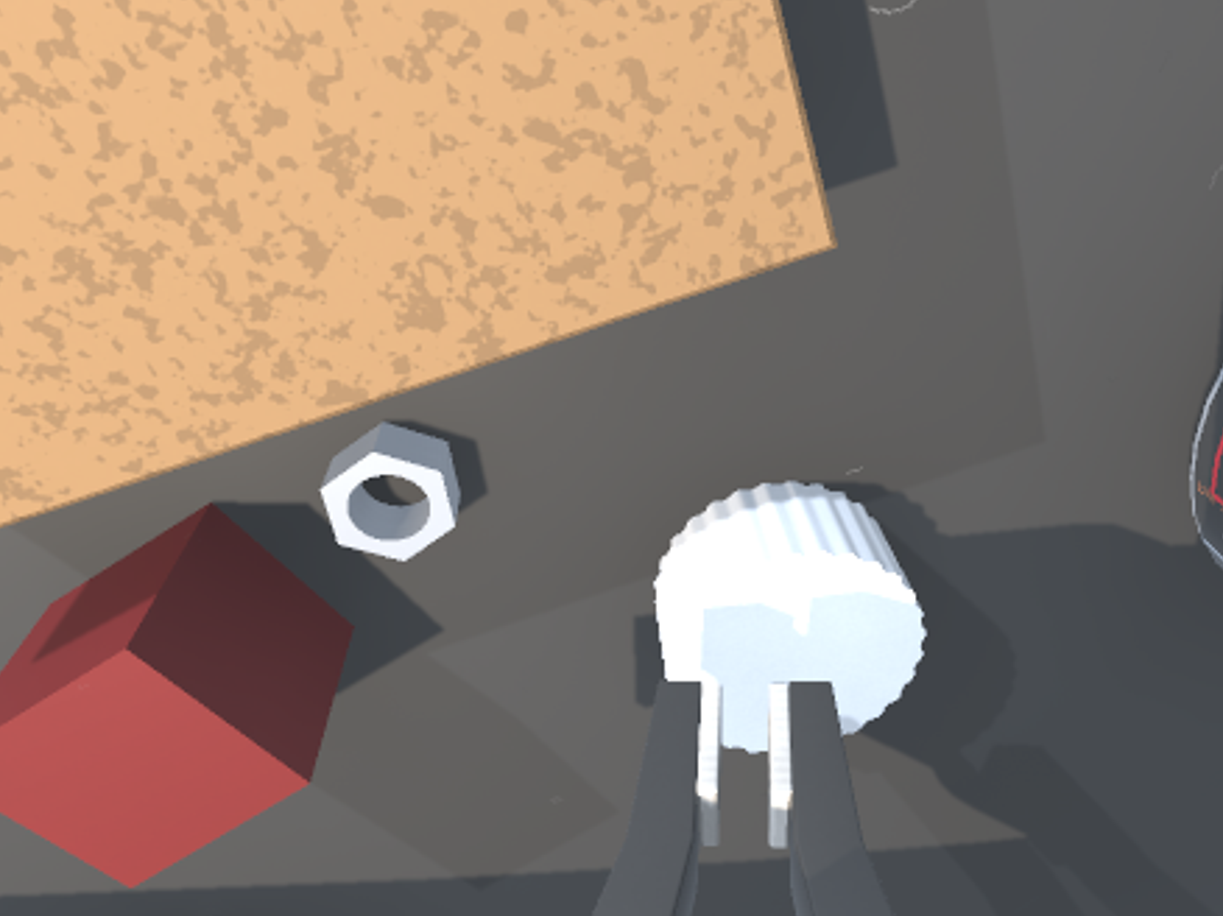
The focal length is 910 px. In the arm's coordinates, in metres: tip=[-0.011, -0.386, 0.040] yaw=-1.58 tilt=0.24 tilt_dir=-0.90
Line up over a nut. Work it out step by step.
Nut: pixel (392, 520)
Spot straight below the gripper: (726, 630)
Error right in the picture ≈ -0.046 m
Error up in the picture ≈ 0.016 m
Picture right, in the arm's axes = (cos(yaw), sin(yaw)) = (cos(-1.58), sin(-1.58)) = (-0.009, -1.000)
Picture up, in the arm's axes = (-sin(yaw), cos(yaw)) = (1.000, -0.009)
Move = error right * picture right + error up * picture up = -0.046 * (-0.009, -1.000) + 0.016 * (1.000, -0.009) = (0.016, 0.046) m
New position = tip + move = (-0.011, -0.386) + (0.016, 0.046) = (0.005, -0.340) m
Distance to move = sqrt(0.016^2 + 0.046^2) = 0.049 m
Already lined up (within 0.02 m)? 0.049 >= 0.02, so no
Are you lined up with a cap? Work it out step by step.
Cap: pixel (788, 607)
Spot straight below the gripper: (726, 630)
Error right in the picture ≈ 0.009 m
Error up in the picture ≈ 0.003 m
Picture right, in the arm's axes = (cos(yaw), sin(yaw)) = (cos(-1.58), sin(-1.58)) = (-0.009, -1.000)
Picture up, in the arm's axes = (-sin(yaw), cos(yaw)) = (1.000, -0.009)
Move = error right * picture right + error up * picture up = 0.009 * (-0.009, -1.000) + 0.003 * (1.000, -0.009) = (0.003, -0.009) m
New position = tip + move = (-0.011, -0.386) + (0.003, -0.009) = (-0.008, -0.395) m
Distance to move = sqrt(0.003^2 + (-0.009)^2) = 0.009 m
Lined up (within 0.02 m)? 0.009 < 0.02, so yes
